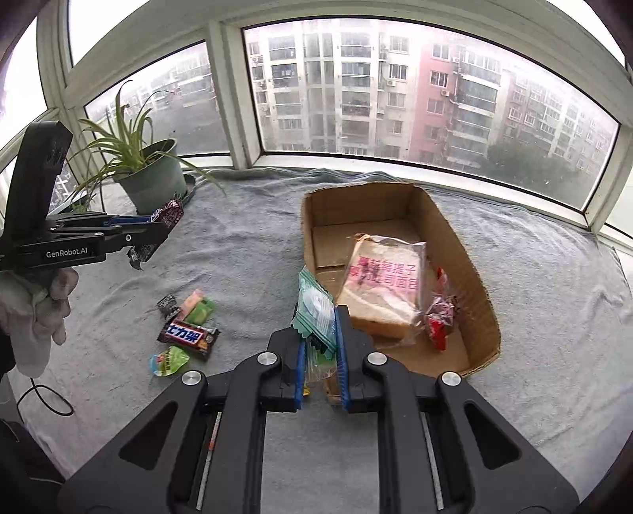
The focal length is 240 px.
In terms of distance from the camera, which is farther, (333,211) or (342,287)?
(333,211)

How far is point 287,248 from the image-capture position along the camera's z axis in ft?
1.113

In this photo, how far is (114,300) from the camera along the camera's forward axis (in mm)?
285

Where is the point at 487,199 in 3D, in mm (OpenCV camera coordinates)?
(338, -101, 395)

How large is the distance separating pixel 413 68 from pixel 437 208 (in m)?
0.252

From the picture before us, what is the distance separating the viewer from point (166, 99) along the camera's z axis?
42.0 cm

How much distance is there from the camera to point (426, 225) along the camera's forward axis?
0.313m

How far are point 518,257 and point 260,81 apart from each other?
556 mm

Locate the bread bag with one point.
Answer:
[386,283]

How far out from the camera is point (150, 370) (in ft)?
0.718

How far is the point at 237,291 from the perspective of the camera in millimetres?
295

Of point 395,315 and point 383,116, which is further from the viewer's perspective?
point 383,116

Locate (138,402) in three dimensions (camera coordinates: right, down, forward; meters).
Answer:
(-0.215, 0.183, 0.188)

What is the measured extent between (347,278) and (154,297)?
0.273 metres

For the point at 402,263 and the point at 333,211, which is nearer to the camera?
the point at 402,263

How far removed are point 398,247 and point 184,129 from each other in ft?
1.828

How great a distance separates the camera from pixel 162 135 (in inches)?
19.85

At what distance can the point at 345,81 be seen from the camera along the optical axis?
0.353m
